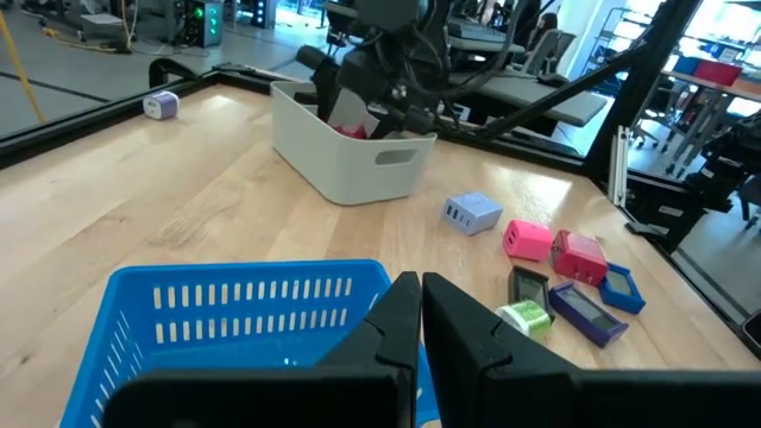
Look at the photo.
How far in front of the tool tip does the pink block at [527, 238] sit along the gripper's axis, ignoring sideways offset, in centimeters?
approx. 28.0 centimeters
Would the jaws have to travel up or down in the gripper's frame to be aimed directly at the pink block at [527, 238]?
down
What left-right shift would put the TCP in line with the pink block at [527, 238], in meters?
0.141 meters to the right
